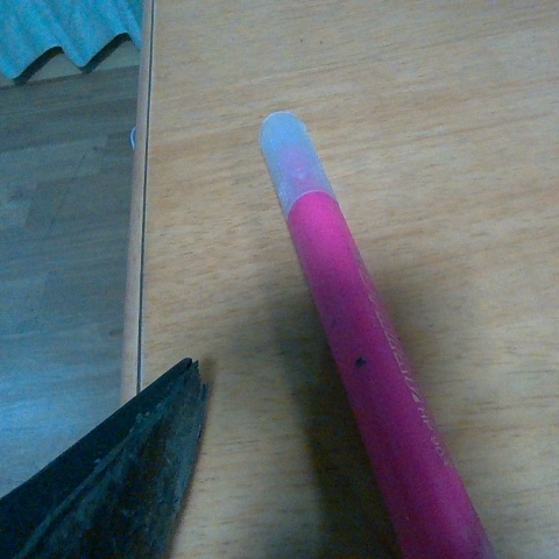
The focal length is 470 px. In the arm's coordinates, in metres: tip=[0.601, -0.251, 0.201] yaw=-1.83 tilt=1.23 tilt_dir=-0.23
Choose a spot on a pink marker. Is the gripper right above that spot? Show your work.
Pink marker: at (437, 523)
Where the gripper would land: (382, 383)
Error right in the picture ≈ 0.009 m
Error up in the picture ≈ -0.029 m
Picture right, in the arm's axes = (cos(yaw), sin(yaw)) = (cos(-1.83), sin(-1.83)) = (-0.256, -0.967)
Picture up, in the arm's axes = (-sin(yaw), cos(yaw)) = (0.967, -0.256)
Move = error right · picture right + error up · picture up = 0.009 · (-0.256, -0.967) + (-0.029) · (0.967, -0.256) = (-0.030, -0.001) m
New position = tip + move = (0.601, -0.251) + (-0.030, -0.001) = (0.571, -0.252) m
Distance to move = √((-0.030)² + (-0.001)²) = 0.030 m
Lined up (within 0.02 m)? 0.030 ≥ 0.02, so no
